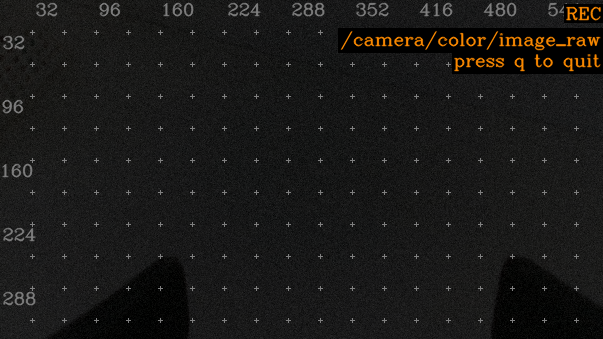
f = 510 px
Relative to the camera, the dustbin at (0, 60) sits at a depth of 23.1 in.
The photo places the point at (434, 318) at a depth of 18.0 in.
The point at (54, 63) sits 26.4 in from the camera.
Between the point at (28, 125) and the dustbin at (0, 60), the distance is 3.3 in.
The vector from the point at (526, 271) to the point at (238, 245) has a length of 16.9 in.
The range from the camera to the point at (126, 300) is 3.7 in.
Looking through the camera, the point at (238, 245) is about 20.4 in away.
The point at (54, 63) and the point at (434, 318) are 22.0 in apart.
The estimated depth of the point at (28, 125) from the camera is 24.8 in.
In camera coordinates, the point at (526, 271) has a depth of 4.1 in.
